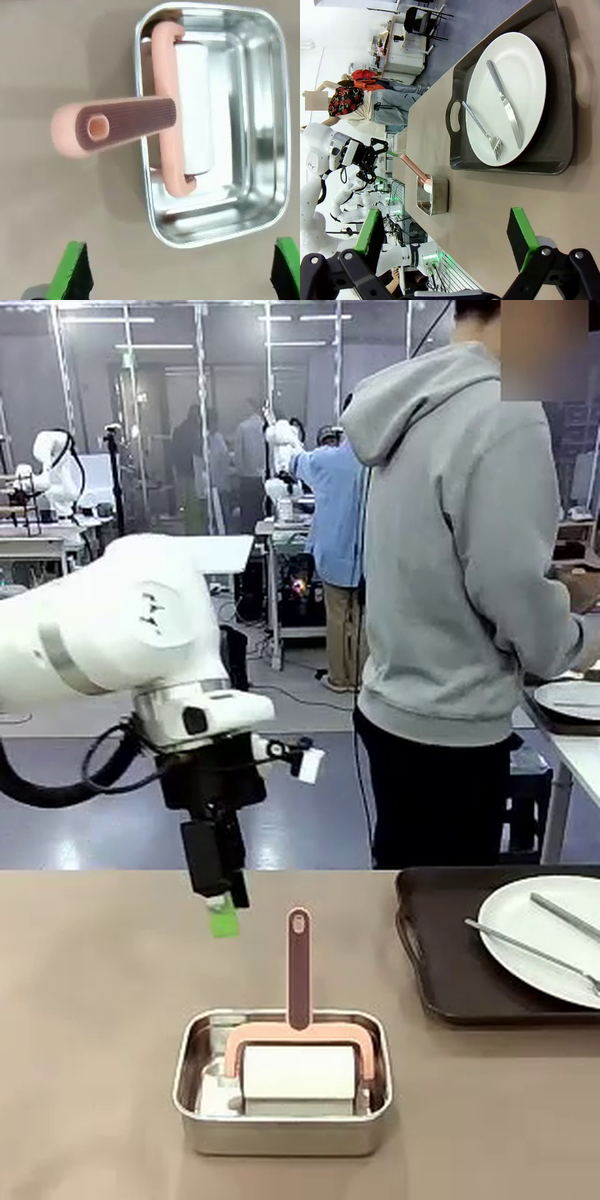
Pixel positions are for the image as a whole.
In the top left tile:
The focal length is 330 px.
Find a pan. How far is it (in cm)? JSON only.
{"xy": [264, 115], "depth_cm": 29.7}
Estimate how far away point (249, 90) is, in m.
0.306
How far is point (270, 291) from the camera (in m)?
0.368
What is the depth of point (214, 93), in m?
0.304
